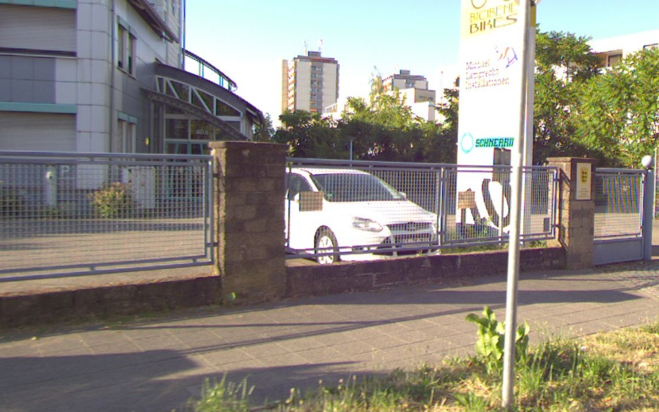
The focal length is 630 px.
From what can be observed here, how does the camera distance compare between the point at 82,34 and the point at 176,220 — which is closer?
the point at 176,220

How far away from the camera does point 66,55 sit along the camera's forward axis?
21054 mm

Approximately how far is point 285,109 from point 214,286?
71962mm

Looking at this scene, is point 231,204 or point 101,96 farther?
point 101,96

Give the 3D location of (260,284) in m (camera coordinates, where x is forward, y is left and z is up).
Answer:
(6.45, 0.66, -0.75)

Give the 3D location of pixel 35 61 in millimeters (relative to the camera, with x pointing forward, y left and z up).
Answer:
(20748, 8867, 4287)

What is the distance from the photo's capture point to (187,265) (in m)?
6.28

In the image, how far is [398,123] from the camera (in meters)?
48.7

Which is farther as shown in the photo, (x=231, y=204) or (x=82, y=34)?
(x=82, y=34)

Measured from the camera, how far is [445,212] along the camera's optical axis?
7.83m

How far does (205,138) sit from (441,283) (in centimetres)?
2866

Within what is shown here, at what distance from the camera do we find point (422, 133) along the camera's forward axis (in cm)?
4374

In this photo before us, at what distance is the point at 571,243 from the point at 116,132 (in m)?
18.4

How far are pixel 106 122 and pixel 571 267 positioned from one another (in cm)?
1679

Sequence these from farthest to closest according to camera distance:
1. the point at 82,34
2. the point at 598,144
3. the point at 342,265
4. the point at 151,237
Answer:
the point at 598,144
the point at 82,34
the point at 342,265
the point at 151,237

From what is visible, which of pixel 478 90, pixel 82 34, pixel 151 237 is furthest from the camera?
pixel 82 34

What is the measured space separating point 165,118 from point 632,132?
20.1 meters

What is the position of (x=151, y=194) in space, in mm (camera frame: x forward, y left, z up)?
(6101, 1611, 104)

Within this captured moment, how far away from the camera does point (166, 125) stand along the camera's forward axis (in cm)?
3321

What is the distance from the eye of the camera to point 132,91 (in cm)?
2519

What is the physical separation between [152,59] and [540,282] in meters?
24.6

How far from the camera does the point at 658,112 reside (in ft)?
74.3

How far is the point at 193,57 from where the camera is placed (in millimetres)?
73657
